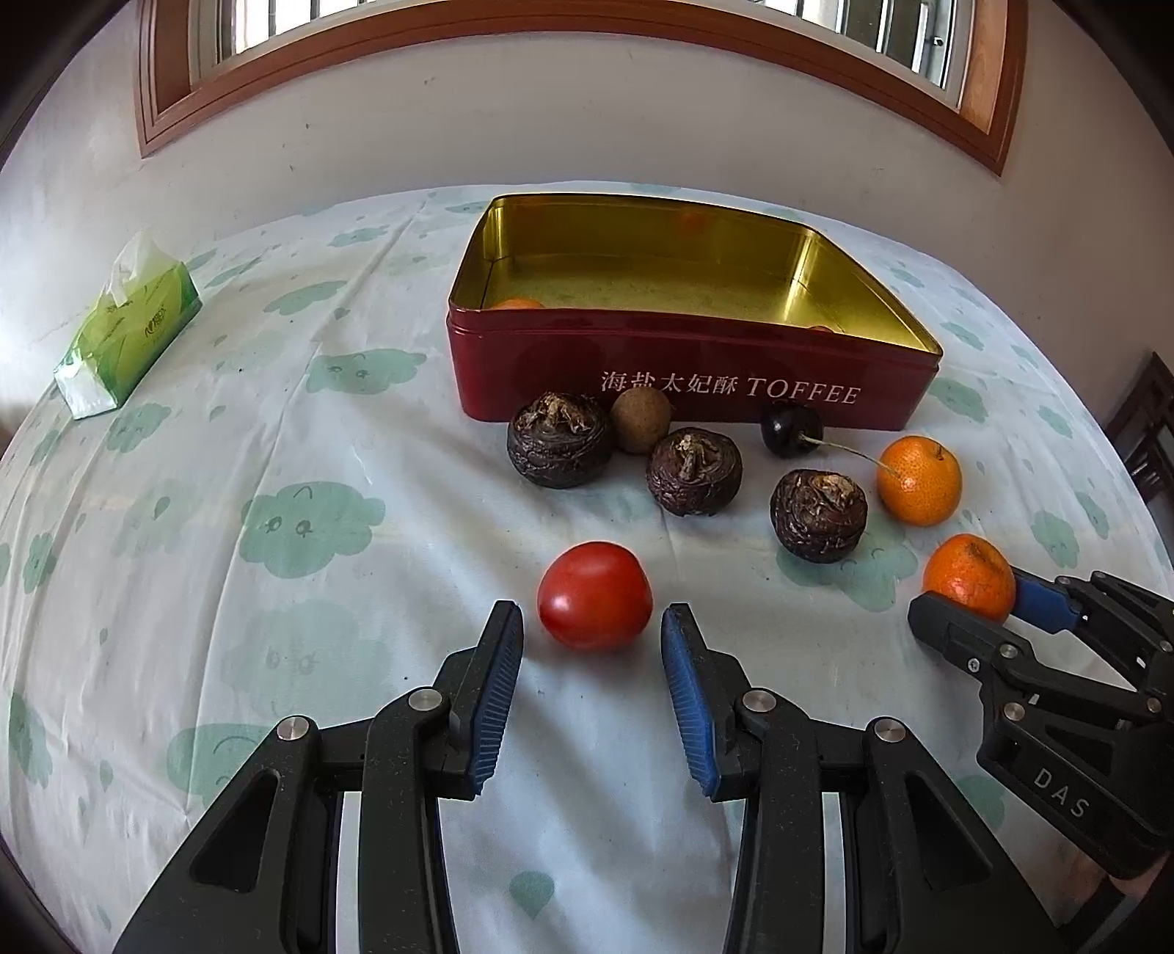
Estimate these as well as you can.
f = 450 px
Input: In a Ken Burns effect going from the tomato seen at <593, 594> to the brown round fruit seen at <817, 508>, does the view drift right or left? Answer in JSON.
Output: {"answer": "right"}
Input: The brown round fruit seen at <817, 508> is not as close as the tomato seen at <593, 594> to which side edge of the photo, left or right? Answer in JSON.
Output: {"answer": "left"}
